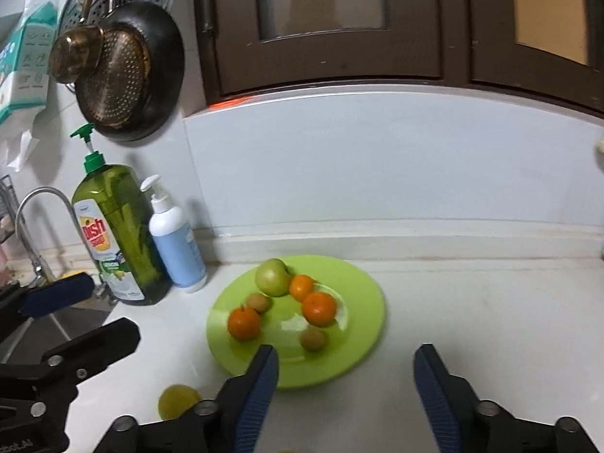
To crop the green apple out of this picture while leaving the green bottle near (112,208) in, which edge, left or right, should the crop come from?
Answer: right
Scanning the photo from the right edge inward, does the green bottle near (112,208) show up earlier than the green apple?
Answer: no
